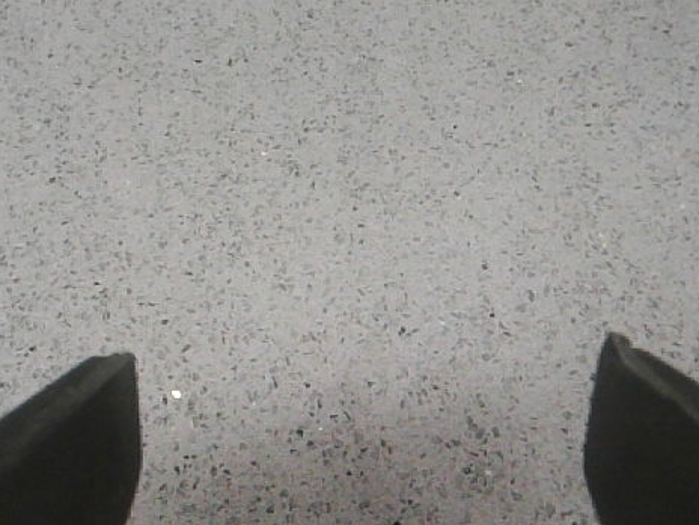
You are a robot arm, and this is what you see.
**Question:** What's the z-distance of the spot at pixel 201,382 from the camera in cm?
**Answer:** The photo places the spot at pixel 201,382 at a depth of 26.0 cm.

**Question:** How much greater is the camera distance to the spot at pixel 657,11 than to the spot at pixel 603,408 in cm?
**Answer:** Relative to the spot at pixel 603,408, the spot at pixel 657,11 is further back by 22.6 cm.

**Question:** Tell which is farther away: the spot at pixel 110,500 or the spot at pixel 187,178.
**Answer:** Depth comparison of the spot at pixel 110,500 and the spot at pixel 187,178: the farther is the spot at pixel 187,178.

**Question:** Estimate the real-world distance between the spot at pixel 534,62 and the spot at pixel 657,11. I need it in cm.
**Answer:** Straight-line distance, the spot at pixel 534,62 to the spot at pixel 657,11: 6.6 cm.

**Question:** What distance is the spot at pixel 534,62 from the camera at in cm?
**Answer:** The spot at pixel 534,62 sits 32.0 cm from the camera.

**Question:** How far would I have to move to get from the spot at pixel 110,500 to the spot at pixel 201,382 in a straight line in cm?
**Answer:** The spot at pixel 201,382 lies at a distance from the spot at pixel 110,500 of about 16.3 cm.

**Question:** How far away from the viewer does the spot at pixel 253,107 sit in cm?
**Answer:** From the viewpoint of this photo, the spot at pixel 253,107 is 31.1 cm away.

